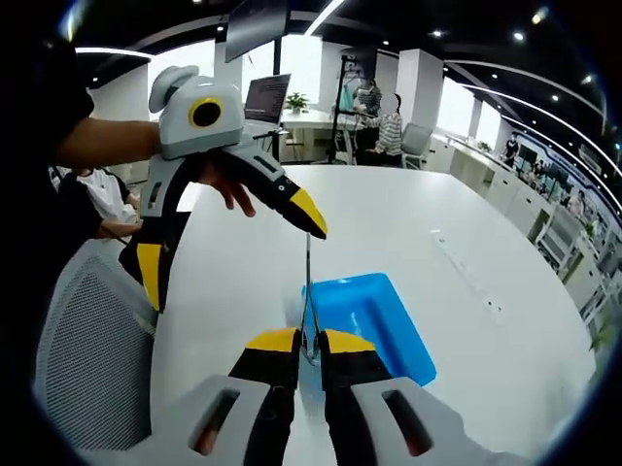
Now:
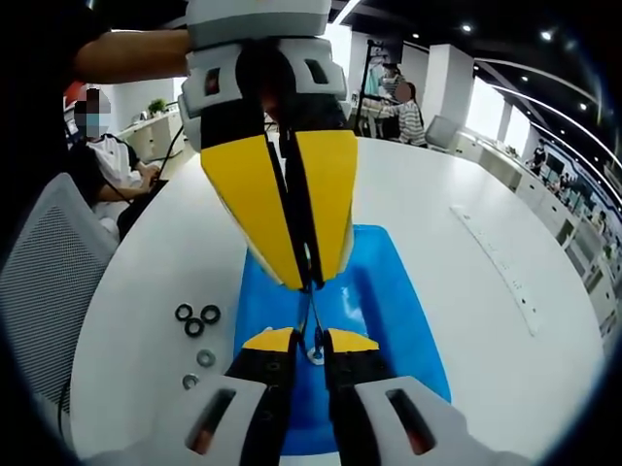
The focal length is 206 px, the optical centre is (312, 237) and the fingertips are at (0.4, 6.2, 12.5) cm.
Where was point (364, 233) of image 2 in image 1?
[370, 276]
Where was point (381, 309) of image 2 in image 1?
[392, 334]
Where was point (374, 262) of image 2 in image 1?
[380, 294]
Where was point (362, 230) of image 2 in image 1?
[371, 276]
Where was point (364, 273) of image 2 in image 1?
[374, 302]
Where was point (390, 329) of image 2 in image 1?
[401, 351]
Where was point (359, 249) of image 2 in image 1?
[368, 287]
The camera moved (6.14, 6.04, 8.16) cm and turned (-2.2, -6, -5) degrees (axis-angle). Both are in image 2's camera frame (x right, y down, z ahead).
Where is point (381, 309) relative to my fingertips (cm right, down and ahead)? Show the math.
Match in image 1: (392, 334)
Lens distortion: too large to triangulate
Estimated depth ≈ 16.7 cm
Right of the camera ≈ 6.1 cm
Down from the camera ≈ 6.4 cm
Offset = (right, down, depth) - fingertips = (6.1, 6.4, 16.7) - (0.4, 6.2, 12.5) = (5.7, 0.2, 4.2) cm
Would the fingertips close on that exact spot? no
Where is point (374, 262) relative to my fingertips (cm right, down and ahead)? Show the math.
Match in image 1: (380, 294)
Lens distortion: too large to triangulate
Estimated depth ≈ 19.1 cm
Right of the camera ≈ 6.0 cm
Down from the camera ≈ 2.4 cm
Offset = (right, down, depth) - fingertips = (6.0, 2.4, 19.1) - (0.4, 6.2, 12.5) = (5.6, -3.8, 6.6) cm
Would the fingertips close on that exact spot? no
